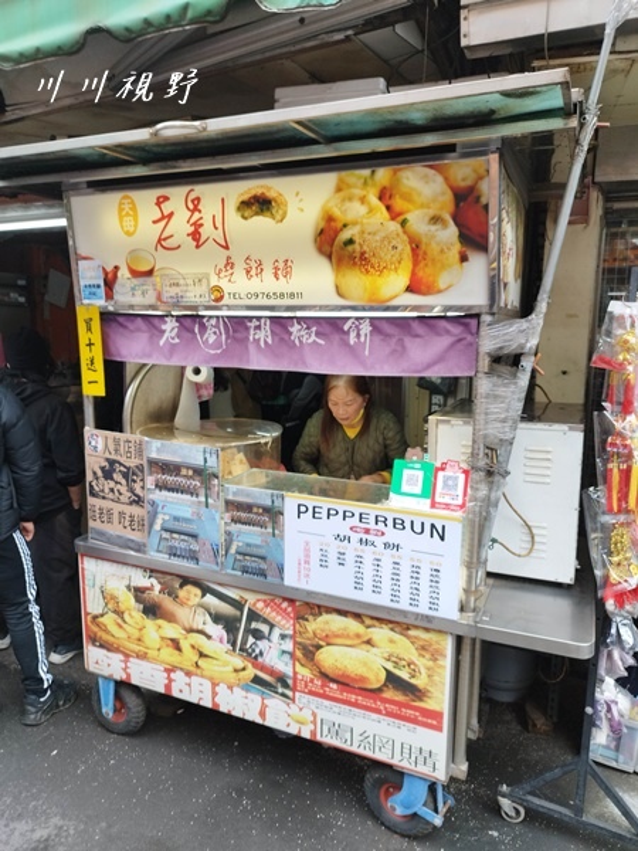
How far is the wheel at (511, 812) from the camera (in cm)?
195.7
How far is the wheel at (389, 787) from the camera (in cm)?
190.2
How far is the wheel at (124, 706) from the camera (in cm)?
234.0
